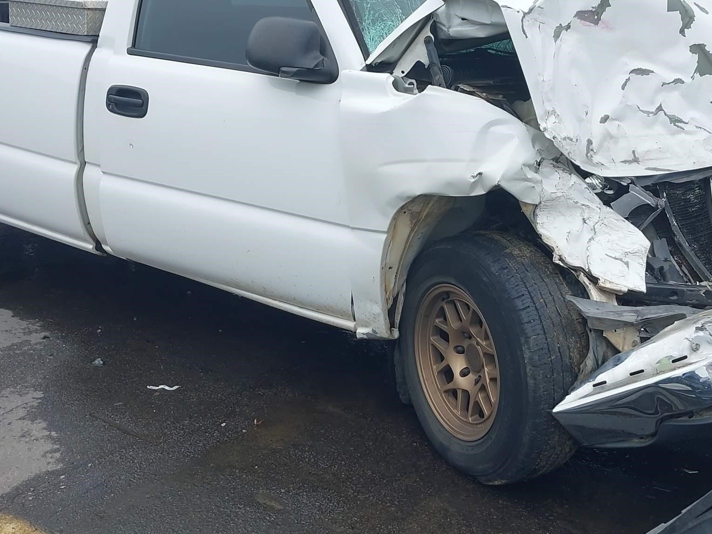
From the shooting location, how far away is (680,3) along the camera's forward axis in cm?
328

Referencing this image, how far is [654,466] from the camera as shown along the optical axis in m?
3.61

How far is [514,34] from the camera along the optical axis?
10.2ft

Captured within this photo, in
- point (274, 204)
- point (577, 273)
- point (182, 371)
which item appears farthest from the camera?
point (182, 371)

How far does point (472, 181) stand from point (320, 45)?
0.83 meters

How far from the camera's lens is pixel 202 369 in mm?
4462

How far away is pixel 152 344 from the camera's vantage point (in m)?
4.76

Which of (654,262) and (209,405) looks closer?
(654,262)

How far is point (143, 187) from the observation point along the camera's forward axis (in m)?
4.13

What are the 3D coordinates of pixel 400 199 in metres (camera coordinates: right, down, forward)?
(0.16, -0.24, 3.29)

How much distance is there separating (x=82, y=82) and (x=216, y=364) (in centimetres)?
145

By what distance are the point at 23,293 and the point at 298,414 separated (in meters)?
2.26

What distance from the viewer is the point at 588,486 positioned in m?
3.46

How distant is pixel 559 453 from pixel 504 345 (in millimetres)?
408

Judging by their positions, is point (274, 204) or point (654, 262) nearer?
point (654, 262)

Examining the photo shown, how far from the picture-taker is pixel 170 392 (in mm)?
4223

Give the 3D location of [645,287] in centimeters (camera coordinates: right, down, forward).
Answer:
(91, 6, 294)

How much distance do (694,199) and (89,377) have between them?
108 inches

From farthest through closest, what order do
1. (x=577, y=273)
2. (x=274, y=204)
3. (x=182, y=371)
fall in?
(x=182, y=371) → (x=274, y=204) → (x=577, y=273)

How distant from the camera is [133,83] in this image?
409cm

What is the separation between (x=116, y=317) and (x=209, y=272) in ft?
4.18

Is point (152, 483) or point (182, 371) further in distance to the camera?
point (182, 371)

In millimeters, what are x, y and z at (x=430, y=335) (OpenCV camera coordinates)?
(280, 252, 3523)
